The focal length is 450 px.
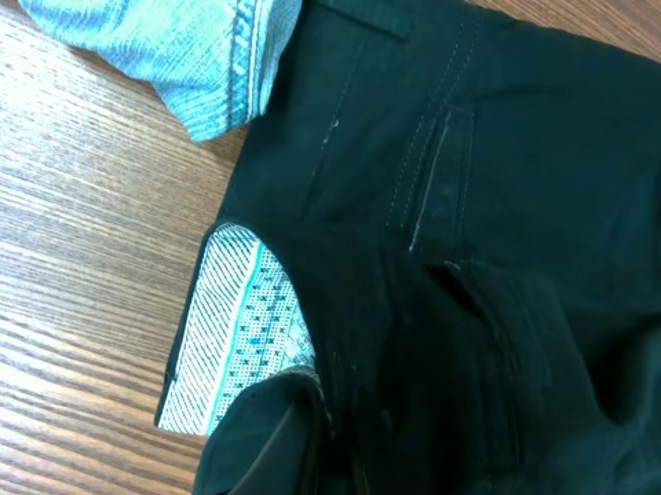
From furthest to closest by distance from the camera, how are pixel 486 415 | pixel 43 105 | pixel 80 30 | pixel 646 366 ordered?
pixel 646 366
pixel 486 415
pixel 43 105
pixel 80 30

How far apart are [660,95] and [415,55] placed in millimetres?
147

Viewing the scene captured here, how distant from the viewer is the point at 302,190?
0.203m

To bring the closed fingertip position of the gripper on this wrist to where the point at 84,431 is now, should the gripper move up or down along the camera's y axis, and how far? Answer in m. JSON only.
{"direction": "down", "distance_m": 0.049}

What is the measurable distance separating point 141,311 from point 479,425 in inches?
6.46

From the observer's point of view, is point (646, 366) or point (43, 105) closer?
point (43, 105)

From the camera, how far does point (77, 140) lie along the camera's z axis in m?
0.187

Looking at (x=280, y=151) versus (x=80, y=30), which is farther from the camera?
(x=280, y=151)

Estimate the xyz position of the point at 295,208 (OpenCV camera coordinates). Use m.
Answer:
(-0.016, -0.018, 0.202)

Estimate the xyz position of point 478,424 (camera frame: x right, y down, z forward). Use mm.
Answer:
(69, 83, 207)

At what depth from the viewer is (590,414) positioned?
222 millimetres

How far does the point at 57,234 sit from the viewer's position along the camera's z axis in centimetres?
19.0

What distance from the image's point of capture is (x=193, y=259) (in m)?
0.204

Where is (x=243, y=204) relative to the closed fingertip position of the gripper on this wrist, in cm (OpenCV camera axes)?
(-3.9, -5.3, 10.4)

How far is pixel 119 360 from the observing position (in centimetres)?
20.1

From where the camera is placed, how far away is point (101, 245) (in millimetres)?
194

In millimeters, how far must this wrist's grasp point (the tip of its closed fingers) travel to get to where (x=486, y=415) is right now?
142

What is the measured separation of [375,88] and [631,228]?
16.6cm

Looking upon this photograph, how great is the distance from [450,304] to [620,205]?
0.118 meters

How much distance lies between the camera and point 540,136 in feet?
0.754

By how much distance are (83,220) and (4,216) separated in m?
0.029

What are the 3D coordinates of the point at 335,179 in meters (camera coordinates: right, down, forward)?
(0.002, -0.031, 0.206)

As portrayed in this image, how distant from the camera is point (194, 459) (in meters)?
0.215

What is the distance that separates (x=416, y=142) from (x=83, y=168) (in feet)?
0.487

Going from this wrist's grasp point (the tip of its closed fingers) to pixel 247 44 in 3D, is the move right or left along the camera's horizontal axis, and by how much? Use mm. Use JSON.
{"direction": "left", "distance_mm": 29}

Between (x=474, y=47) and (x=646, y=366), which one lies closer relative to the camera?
(x=474, y=47)

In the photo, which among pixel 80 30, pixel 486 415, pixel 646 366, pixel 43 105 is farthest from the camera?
pixel 646 366
